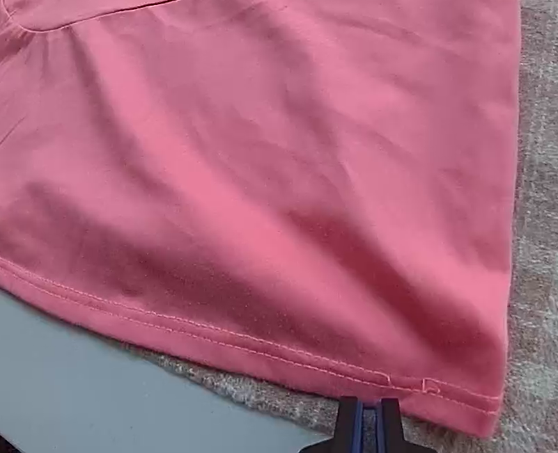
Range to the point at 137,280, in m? 0.160
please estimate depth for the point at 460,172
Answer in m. 0.138
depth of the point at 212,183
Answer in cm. 15.8
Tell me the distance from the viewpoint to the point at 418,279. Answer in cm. 12.6
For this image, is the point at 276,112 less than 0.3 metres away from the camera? yes
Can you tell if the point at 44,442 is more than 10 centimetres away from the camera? yes
